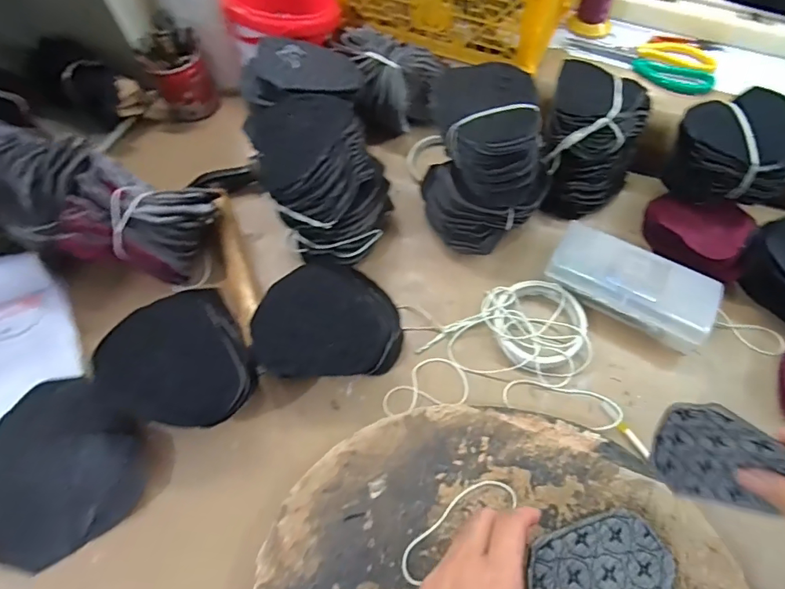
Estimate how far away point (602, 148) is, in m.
0.462
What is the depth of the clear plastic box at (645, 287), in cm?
47.0
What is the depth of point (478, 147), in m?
0.417
